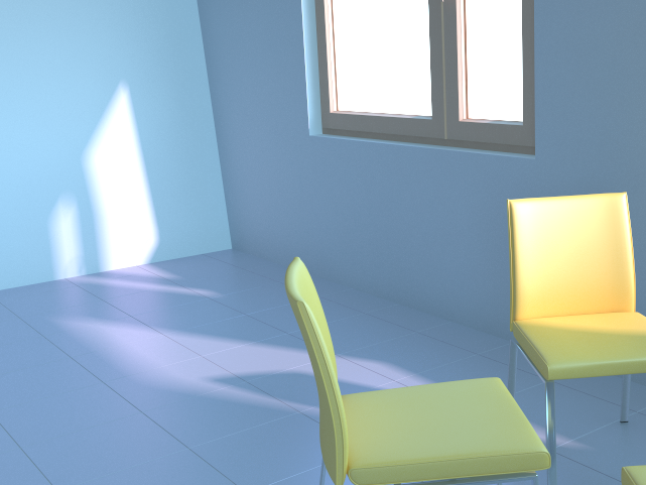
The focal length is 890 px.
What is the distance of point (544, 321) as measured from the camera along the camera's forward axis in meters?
2.45

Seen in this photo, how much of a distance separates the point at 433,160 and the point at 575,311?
1.25 meters

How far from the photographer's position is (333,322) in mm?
3770

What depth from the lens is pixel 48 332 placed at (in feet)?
12.7

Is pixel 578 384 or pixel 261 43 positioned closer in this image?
pixel 578 384

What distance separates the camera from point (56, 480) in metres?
2.53

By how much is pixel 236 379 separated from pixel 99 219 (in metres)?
1.95

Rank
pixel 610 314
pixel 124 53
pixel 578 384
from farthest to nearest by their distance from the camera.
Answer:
pixel 124 53
pixel 578 384
pixel 610 314

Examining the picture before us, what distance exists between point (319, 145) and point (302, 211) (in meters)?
0.39

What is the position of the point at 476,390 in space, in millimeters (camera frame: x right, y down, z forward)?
(341, 329, 1979)

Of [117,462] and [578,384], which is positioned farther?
[578,384]

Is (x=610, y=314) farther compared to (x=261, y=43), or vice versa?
(x=261, y=43)

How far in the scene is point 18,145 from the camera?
458cm

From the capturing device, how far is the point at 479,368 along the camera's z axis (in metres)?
3.15

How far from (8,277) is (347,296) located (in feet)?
5.86

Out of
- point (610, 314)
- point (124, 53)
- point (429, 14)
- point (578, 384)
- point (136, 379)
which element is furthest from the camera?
point (124, 53)

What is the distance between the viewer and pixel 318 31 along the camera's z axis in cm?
422

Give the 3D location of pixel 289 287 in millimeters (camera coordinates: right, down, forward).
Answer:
(-64, 87, 1728)

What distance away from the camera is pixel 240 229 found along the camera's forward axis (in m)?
5.12

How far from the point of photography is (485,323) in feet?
11.5

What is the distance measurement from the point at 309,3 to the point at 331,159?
75cm

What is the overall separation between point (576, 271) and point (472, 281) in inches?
41.7

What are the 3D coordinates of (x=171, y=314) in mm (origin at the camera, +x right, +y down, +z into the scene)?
(-673, 319, 4026)
